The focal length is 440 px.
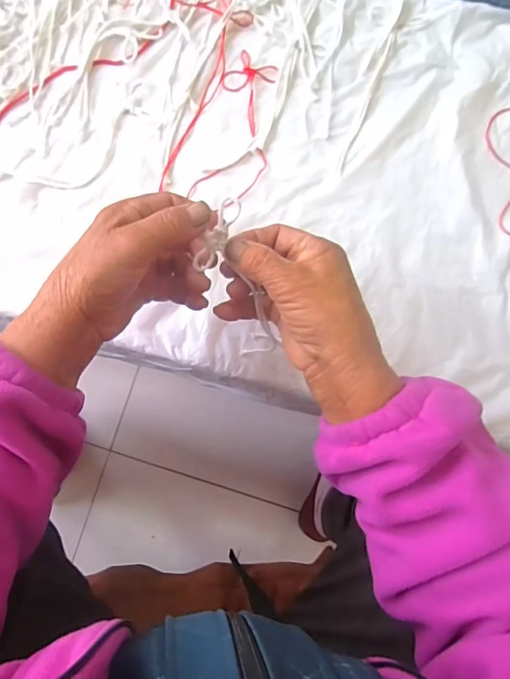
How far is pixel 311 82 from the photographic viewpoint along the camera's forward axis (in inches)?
17.63

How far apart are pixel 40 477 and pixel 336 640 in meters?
0.288

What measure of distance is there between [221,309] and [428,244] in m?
0.228

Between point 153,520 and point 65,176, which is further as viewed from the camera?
point 153,520

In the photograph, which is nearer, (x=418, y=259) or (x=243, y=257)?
(x=243, y=257)

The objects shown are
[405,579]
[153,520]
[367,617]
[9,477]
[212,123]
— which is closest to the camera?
[9,477]

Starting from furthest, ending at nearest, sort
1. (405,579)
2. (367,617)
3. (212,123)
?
(212,123), (367,617), (405,579)

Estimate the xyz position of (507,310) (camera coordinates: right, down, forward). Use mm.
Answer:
(229, -24, 447)

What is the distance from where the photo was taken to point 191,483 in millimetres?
775

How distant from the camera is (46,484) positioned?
24.9 cm

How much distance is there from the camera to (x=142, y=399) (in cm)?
78.1

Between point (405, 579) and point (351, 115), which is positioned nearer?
point (405, 579)

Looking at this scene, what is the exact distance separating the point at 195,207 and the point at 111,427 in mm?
584

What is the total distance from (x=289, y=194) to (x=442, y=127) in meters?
0.165

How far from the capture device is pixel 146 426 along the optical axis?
775 mm

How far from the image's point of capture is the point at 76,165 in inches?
15.97

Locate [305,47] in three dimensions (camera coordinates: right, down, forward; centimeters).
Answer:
(4.3, -27.0, 44.9)

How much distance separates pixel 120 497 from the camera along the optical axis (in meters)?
0.748

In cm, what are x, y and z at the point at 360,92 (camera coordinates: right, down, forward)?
(9.5, -23.2, 45.8)

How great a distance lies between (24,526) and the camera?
0.833ft

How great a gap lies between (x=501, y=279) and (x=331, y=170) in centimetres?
18.9

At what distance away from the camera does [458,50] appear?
1.575 ft

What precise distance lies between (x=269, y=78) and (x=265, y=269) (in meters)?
0.253
